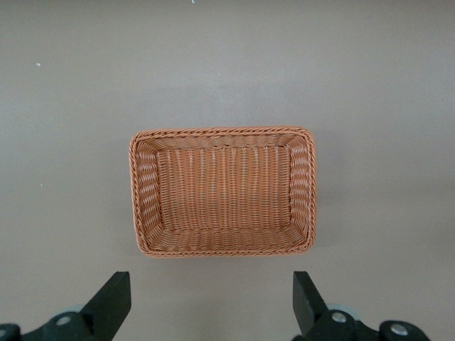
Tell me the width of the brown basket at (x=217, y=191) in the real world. ~23.8 cm.
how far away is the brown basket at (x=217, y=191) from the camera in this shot ~57.2 cm.
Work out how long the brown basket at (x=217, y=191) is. ~34.0 cm.
